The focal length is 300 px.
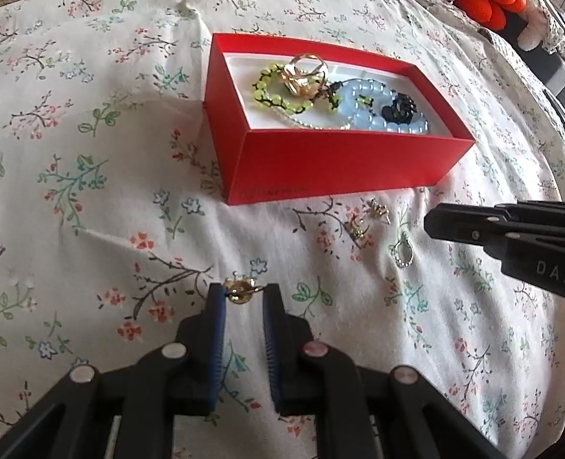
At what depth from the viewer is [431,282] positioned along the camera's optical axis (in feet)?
0.620

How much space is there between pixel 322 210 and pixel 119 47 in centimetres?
21.0

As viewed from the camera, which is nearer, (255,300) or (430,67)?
(255,300)

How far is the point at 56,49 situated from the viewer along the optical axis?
0.171 meters

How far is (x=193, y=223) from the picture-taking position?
15.0 cm

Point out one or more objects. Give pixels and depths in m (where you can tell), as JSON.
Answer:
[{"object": "small silver ring pendant", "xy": [402, 251]}, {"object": "small gold earring", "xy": [238, 289], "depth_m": 0.126}, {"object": "red box", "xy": [332, 166], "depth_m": 0.160}, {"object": "flowered bedspread", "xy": [26, 184], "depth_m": 0.126}]

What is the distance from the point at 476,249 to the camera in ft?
0.696

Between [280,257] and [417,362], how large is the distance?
106 mm

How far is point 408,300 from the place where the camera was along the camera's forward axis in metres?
0.175

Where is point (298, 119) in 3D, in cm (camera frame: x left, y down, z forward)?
(-1.0, -6.1, 16.1)

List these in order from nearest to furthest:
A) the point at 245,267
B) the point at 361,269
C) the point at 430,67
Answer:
the point at 245,267
the point at 361,269
the point at 430,67

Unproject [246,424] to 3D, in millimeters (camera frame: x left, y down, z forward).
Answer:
(14, 89, 115)

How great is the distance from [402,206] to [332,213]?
63mm

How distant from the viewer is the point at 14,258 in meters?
0.110

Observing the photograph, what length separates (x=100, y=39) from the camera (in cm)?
18.7

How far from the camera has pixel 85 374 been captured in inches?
2.26

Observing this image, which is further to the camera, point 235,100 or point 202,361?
point 235,100

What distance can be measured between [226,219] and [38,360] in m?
0.124
